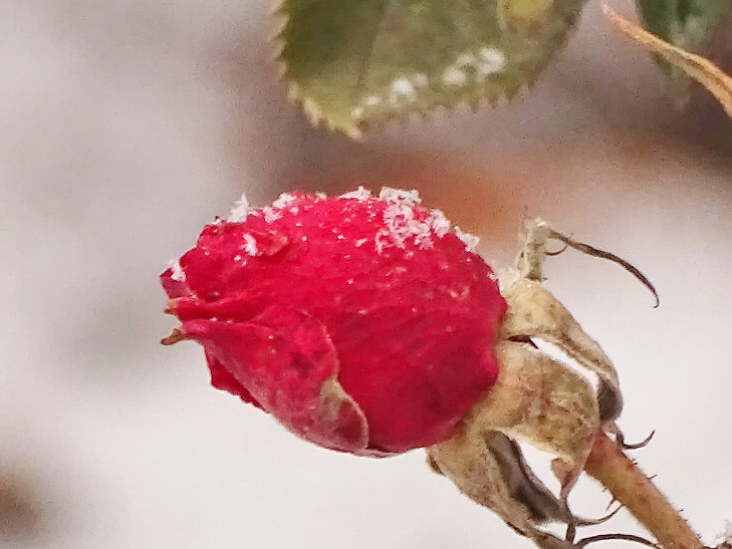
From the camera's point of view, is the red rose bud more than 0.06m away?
yes
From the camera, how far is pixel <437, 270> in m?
Approximately 0.11m.
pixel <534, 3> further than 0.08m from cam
yes
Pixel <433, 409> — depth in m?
It's 0.11m away.
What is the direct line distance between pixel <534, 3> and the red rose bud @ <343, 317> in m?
Somewhere around 0.03m.
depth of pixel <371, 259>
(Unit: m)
0.11m or so.
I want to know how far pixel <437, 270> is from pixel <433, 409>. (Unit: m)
Close to 0.01m.
